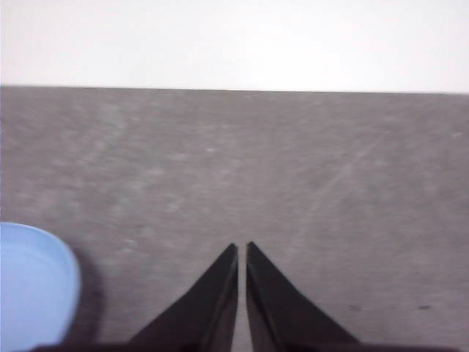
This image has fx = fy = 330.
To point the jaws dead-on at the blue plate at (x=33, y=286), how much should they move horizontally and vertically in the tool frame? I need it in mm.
164 millimetres to the left; 105 millimetres down
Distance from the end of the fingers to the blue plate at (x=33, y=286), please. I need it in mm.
223 millimetres
